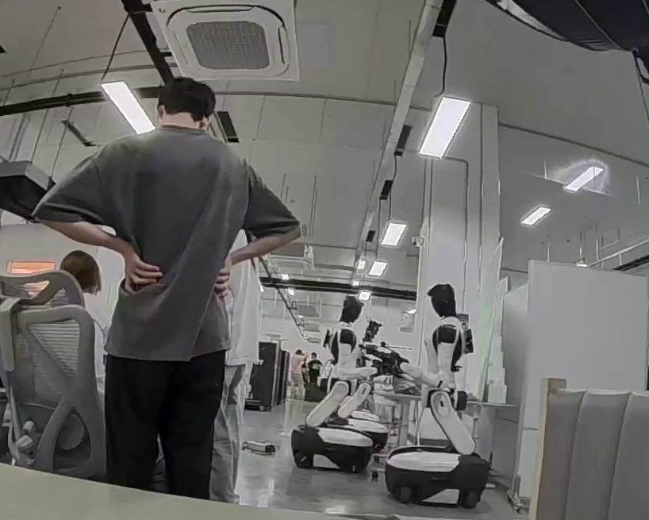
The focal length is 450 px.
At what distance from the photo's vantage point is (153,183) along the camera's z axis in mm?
1165

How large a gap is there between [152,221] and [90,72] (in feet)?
19.463

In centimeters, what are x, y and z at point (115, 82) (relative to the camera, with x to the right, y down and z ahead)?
(-199.5, -183.1, 400.6)

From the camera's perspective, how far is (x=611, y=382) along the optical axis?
272.7 centimetres

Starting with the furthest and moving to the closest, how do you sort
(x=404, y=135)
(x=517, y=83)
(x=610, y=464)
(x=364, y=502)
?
1. (x=404, y=135)
2. (x=517, y=83)
3. (x=364, y=502)
4. (x=610, y=464)

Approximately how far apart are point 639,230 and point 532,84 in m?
3.264

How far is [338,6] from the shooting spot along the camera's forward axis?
484.1 cm

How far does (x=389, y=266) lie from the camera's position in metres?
7.346

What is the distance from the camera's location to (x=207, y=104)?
140.8 cm

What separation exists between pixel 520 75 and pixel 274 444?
5.598m

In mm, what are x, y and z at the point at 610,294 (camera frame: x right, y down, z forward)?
(2080, 146, 2887)

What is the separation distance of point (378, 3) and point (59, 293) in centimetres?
483.5

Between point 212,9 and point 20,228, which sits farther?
point 20,228

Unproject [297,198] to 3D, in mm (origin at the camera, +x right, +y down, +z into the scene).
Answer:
(-441, -1016, 7377)

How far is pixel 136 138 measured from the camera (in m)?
1.207

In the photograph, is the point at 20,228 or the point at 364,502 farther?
the point at 20,228

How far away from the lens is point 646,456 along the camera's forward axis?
598 millimetres

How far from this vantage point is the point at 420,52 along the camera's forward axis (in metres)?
4.486

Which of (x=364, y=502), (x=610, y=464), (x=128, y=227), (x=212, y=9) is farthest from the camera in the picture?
(x=212, y=9)

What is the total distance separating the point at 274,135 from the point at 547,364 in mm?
5417

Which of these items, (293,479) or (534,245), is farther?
(534,245)

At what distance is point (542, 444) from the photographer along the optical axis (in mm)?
985

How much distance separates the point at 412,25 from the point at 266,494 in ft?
16.665
